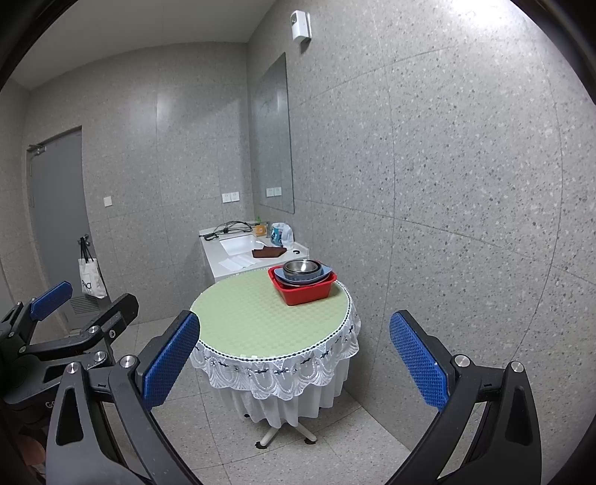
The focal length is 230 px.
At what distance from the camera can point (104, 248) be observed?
1.72 meters

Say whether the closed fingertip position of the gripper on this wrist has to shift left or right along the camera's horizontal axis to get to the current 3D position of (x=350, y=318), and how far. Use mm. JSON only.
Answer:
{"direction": "right", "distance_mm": 182}

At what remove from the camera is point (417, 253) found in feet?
2.37

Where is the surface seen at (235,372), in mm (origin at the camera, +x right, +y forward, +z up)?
(-166, 578, -366)

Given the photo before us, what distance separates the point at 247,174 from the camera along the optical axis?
2.24 m

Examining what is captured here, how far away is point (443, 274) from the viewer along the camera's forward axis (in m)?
0.63

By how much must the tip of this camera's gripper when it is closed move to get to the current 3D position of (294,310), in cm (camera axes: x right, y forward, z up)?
(0.4, 63.1, -18.1)

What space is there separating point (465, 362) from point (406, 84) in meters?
0.84

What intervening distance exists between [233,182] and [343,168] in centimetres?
149.2

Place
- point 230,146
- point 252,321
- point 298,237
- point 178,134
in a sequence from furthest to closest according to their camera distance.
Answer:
1. point 230,146
2. point 178,134
3. point 298,237
4. point 252,321

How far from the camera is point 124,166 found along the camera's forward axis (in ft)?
5.41

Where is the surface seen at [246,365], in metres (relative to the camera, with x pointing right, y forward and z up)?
(-0.126, 0.550, -0.321)

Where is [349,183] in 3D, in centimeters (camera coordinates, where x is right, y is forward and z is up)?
(25.2, 98.7, 28.0)

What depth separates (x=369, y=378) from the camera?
3.541 ft

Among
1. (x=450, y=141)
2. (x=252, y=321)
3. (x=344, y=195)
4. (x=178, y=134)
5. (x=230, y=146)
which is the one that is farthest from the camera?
(x=230, y=146)

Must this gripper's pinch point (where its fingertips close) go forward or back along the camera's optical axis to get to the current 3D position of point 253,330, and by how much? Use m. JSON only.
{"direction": "forward", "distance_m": 0.535}

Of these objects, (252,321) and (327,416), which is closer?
(252,321)

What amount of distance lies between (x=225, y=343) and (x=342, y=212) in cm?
77.5

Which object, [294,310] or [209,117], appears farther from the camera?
[209,117]

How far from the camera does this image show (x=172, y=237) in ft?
6.73

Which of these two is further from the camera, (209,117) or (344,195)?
(209,117)

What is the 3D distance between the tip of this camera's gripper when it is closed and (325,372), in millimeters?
574

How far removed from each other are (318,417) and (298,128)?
5.870ft

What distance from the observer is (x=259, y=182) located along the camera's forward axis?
6.774 feet

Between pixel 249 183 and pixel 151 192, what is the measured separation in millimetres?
1005

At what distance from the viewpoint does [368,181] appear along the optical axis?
872 millimetres

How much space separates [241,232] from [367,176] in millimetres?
1532
